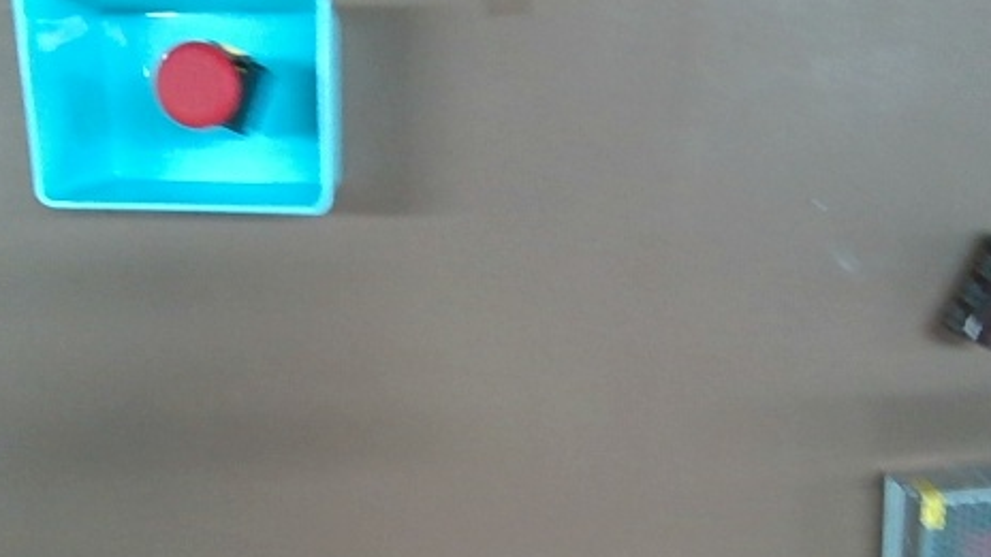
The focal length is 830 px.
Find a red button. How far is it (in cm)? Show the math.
Position in the image: (199, 84)
Endpoints: (154, 85), (244, 85)
Size in the image = 244 - 154 = 90 px
Physical size ≈ 4.2 cm
Depth = focal length * physical size / size in the image = 830 * 4.2 / 90 = 38.7 cm
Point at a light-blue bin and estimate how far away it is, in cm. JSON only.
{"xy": [176, 188], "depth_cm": 44.9}
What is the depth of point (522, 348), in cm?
48.9
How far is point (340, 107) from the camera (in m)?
0.45
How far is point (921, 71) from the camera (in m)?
0.44
